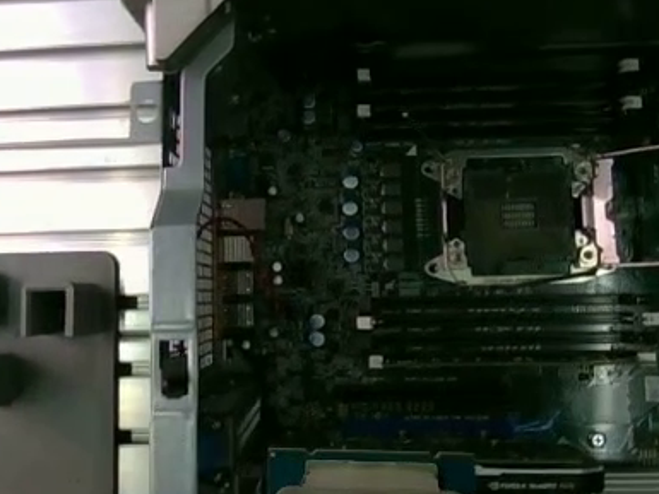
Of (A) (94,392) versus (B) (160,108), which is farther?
(A) (94,392)

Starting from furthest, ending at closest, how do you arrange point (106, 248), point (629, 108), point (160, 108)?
point (106, 248) > point (629, 108) > point (160, 108)

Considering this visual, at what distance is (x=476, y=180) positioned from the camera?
379 mm

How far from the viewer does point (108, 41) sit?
1.358 ft

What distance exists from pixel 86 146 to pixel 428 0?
0.752ft

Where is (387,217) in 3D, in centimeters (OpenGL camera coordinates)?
(3.1, 1.6, -37.7)

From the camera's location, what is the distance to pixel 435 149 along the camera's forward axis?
1.255 ft

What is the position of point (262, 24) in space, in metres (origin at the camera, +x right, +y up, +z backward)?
(-0.033, 0.108, -0.323)

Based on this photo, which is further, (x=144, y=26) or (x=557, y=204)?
(x=557, y=204)

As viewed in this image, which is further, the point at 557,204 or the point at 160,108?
the point at 557,204

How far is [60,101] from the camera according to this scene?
1.351ft

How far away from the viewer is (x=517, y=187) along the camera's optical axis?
0.380 metres

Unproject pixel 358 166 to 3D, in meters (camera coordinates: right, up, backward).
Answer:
(0.016, 0.045, -0.382)

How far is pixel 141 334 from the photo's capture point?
0.402m

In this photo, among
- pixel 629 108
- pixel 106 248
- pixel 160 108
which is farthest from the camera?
pixel 106 248

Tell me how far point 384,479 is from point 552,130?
289 mm

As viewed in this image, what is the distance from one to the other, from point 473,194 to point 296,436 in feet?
0.541

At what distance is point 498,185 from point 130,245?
218 millimetres

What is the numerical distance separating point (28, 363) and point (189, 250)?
0.221 metres

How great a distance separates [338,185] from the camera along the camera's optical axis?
38.2cm

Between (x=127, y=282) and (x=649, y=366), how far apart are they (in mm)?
296

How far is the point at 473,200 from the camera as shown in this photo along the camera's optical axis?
37.9 cm

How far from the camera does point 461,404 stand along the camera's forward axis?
373 mm
